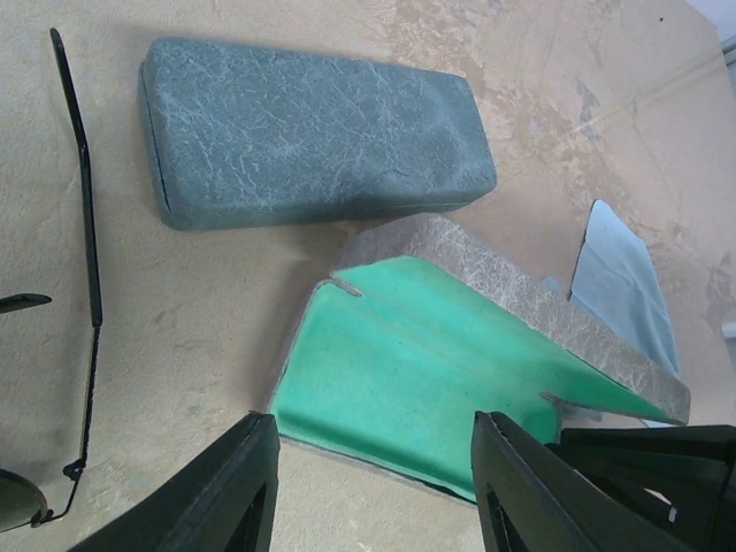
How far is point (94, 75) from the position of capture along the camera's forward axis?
171 mm

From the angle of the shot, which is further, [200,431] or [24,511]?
[200,431]

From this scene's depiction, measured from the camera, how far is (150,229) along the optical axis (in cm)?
17.0

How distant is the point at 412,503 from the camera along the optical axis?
0.20 meters

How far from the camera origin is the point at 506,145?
302 mm

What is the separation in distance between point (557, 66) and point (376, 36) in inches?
7.24

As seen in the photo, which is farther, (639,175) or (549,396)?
(639,175)

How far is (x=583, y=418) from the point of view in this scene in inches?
10.36

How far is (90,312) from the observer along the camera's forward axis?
0.503ft

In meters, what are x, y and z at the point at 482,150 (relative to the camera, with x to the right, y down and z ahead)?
(0.058, -0.066, 0.231)

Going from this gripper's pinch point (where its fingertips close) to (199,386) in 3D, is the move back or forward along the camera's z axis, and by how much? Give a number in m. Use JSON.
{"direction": "forward", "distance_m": 0.071}

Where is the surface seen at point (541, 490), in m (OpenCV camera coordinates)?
(0.024, 0.030, 0.062)

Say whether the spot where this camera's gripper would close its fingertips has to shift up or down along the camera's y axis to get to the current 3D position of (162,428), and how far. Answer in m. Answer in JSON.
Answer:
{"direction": "down", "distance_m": 0.019}

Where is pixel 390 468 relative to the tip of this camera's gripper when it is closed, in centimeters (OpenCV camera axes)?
(0.8, 5.2, 10.5)

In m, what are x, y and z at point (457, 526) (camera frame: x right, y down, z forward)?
(0.042, 0.119, 0.214)

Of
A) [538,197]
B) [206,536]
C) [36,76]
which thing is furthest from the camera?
[538,197]

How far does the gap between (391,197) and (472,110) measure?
0.261 ft

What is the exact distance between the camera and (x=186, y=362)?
166 mm

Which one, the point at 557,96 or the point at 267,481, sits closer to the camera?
the point at 267,481

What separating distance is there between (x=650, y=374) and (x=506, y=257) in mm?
112

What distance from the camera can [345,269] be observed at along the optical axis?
17.7 centimetres

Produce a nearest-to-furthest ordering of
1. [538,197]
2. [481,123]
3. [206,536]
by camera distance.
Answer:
[206,536], [481,123], [538,197]

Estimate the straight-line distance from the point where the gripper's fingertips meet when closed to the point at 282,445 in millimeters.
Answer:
96

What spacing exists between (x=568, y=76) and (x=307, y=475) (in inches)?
14.32

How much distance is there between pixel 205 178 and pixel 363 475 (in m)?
0.14

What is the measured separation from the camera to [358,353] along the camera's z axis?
200 mm

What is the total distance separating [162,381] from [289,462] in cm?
5.9
